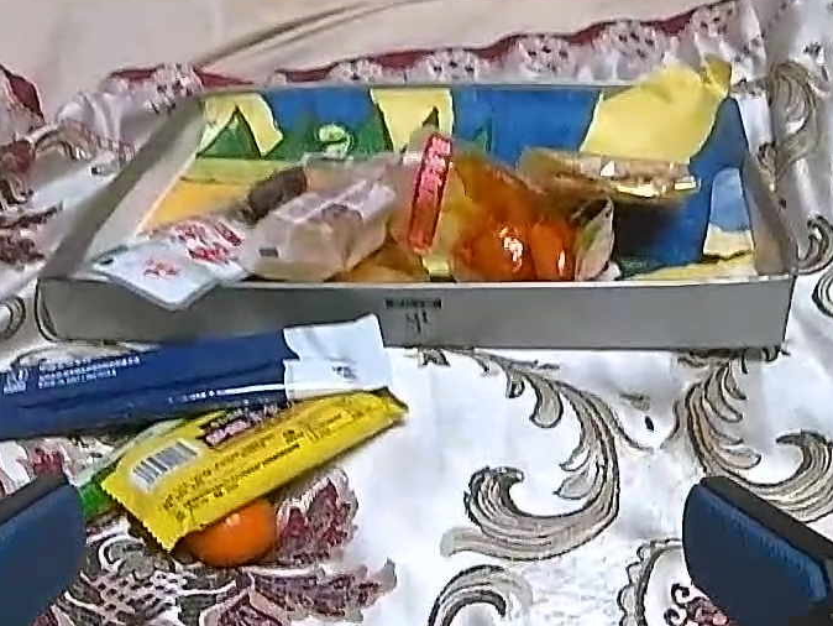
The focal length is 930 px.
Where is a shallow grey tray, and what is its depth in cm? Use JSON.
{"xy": [597, 316], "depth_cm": 38.1}
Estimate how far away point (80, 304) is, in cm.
41.5
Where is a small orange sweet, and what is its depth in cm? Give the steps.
Pixel: (235, 532)
Edges: (197, 561), (280, 518)
Size in the image = √((280 - 197)² + (561 - 518)²) = 93 px
Physical size ≈ 3.3 cm
Distance = focal length × physical size / size in the image = 930 × 3.3 / 93 = 33.0 cm
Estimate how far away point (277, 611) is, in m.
0.289
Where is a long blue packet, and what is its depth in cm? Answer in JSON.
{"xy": [177, 381], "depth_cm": 35.2}
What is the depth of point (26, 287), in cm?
44.8
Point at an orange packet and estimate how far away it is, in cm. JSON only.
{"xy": [504, 227], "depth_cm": 43.0}
